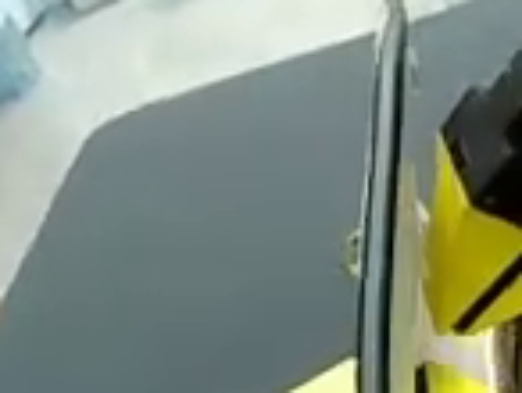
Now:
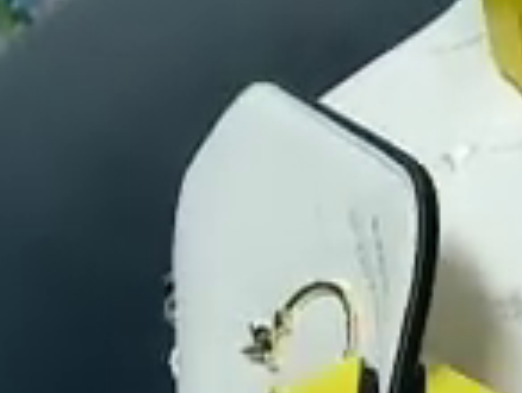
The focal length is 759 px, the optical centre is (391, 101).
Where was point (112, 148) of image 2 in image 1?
[257, 298]
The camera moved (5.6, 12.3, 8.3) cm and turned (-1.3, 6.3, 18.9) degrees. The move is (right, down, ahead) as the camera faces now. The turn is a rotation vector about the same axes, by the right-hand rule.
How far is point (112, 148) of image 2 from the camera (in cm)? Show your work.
In image 1: (257, 298)
Lens distortion: too large to triangulate
Estimated depth ≈ 39.0 cm
